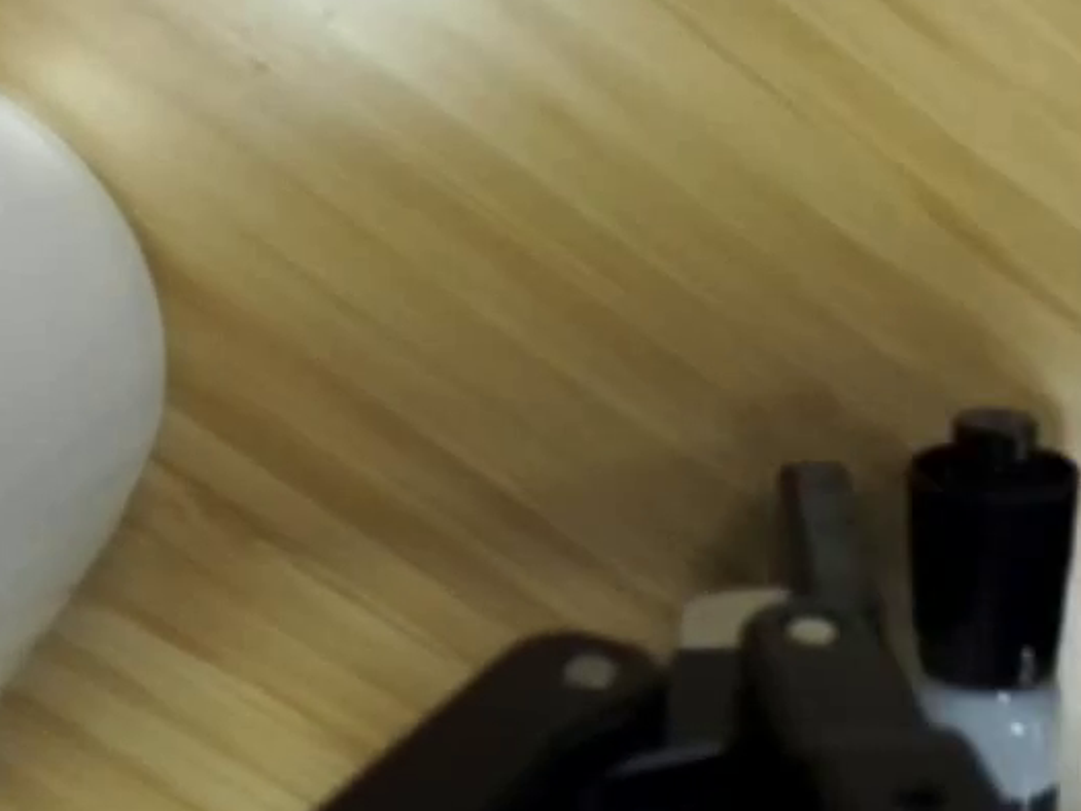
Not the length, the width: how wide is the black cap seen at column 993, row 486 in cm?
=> 1.7 cm
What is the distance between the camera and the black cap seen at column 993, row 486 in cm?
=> 15.9 cm
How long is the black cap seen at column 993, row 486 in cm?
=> 3.0 cm
